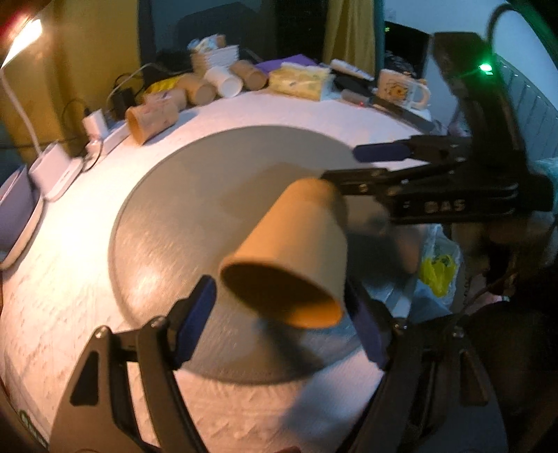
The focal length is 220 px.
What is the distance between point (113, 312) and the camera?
0.129 meters

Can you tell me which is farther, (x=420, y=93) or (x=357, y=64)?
(x=357, y=64)

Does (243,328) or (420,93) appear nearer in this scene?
(243,328)

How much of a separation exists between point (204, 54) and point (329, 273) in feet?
1.759

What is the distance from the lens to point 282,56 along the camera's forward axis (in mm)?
883

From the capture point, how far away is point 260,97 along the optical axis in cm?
40.1

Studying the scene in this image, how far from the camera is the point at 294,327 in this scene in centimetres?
13.2

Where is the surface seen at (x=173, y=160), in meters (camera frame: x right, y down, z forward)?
(-0.141, -0.089, 0.254)

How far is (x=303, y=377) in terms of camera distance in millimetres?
111

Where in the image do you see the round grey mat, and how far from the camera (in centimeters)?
(195, 209), 19.7 centimeters

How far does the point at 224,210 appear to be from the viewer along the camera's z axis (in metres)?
0.196

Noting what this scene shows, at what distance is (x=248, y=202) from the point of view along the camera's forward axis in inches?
7.92

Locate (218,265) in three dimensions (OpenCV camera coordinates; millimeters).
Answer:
(-46, 31, 160)

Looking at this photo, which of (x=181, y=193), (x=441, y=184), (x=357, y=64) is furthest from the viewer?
(x=357, y=64)

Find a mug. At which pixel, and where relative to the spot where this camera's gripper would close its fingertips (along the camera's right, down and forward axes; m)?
(401, 91), offset (0.288, -0.348, 0.230)

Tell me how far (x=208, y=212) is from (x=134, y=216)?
89 mm

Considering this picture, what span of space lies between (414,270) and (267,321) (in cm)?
12.9

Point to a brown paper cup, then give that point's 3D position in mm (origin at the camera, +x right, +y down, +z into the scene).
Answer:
[296, 244], at (9, 8, 97)

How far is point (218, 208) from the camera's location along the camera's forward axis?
0.649 ft

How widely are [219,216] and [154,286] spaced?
86 mm
